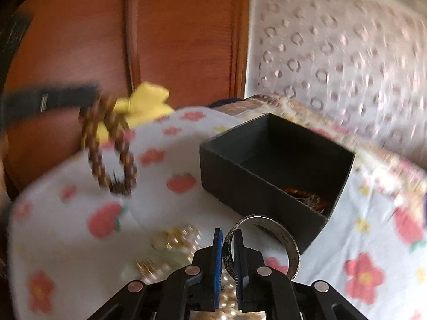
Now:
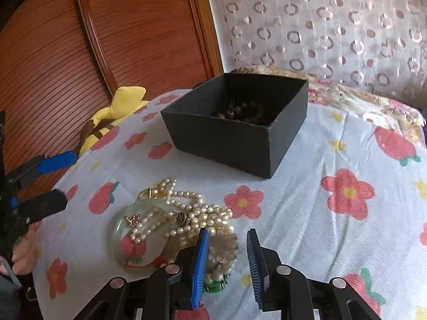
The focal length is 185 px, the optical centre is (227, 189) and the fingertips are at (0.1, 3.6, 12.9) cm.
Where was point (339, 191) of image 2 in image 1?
[357, 276]
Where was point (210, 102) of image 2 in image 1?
[248, 144]
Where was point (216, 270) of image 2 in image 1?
out of view
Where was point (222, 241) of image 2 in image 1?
out of view
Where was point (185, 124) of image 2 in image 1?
[227, 173]
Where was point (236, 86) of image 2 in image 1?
[279, 135]
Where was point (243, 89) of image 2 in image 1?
[286, 140]
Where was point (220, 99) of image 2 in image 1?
[258, 143]
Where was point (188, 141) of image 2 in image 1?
[222, 188]
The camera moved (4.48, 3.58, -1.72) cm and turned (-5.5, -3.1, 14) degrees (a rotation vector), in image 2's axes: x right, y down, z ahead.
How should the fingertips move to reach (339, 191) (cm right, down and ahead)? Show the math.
Match in image 1: (357, 276)
Lens distortion: too large to triangulate
Depth by eye: about 14.5 cm
Right of the camera: about 10.1 cm
Down from the camera: about 0.2 cm
Offset = (right, down, depth) - fingertips = (10.1, 0.2, 14.5) - (0.1, 3.6, 12.9) = (10.0, -3.4, 1.6) cm
Is that point where the fingertips would close? no
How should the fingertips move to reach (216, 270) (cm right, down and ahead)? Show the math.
Match in image 1: out of view, so can't triangulate
Depth by eye: about 11.1 cm
Right of the camera: about -0.7 cm
Down from the camera: about 5.3 cm
Offset = (right, down, depth) - fingertips = (-0.7, 5.3, 11.1) - (0.1, 3.6, 12.9) = (-0.8, 1.7, -1.8) cm
Is that point where the fingertips would close? maybe
